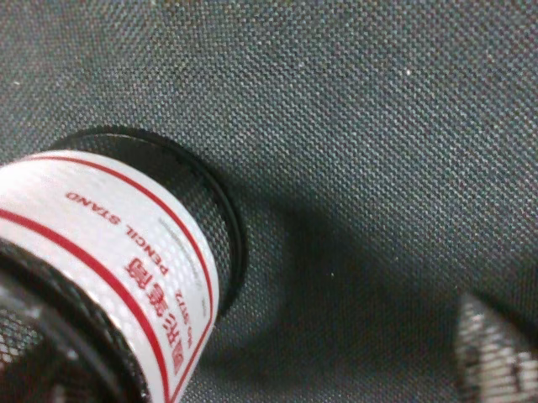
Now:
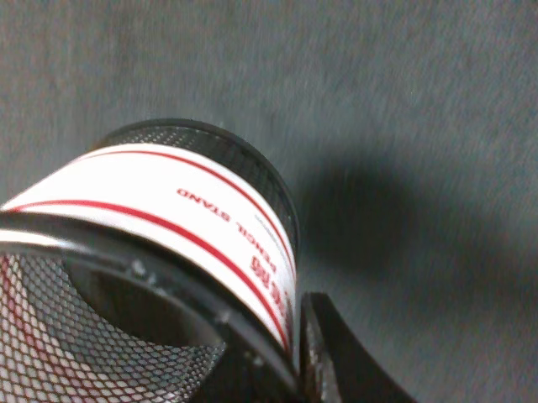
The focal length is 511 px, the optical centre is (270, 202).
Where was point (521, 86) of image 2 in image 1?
out of view
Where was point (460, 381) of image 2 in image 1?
out of view
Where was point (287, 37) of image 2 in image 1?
out of view
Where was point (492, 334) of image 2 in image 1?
out of view
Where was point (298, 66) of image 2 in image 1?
out of view
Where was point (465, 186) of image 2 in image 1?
out of view
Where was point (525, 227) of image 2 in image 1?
out of view
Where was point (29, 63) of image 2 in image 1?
out of view
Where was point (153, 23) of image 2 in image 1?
out of view
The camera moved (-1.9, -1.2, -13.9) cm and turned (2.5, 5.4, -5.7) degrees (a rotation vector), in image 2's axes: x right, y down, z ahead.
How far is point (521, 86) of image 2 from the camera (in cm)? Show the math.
Same point in image 1: out of view, so can't triangulate
Depth by eye ≈ 27.9 cm
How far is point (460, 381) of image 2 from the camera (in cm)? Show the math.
Same point in image 1: out of view, so can't triangulate
Depth by eye ≈ 32.6 cm
